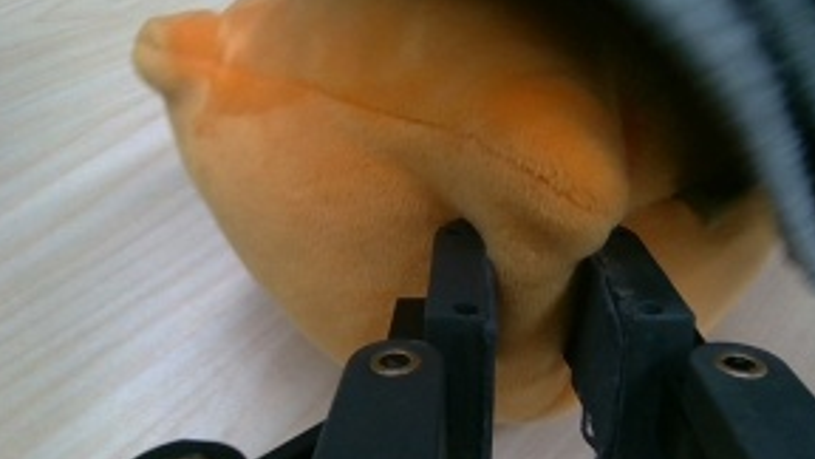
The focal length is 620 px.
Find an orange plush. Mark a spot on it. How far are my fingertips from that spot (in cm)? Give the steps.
Where the fingertips would meet: at (530, 279), depth ~ 11.4 cm
Orange plush: at (400, 97), depth ~ 9.2 cm
Forward = object depth - fingertip depth = 9.2 - 11.4 = -2.2 cm
Right of the fingertips ~ -2.1 cm
Down from the fingertips ~ -2.8 cm
Straight-line distance = sqrt(forward**2 + right**2 + down**2) = sqrt((-2.2)**2 + (-2.1)**2 + (-2.8)**2) = 4.1 cm
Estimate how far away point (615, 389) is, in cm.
7.7
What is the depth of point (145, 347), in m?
0.164
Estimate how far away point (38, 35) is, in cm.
21.9
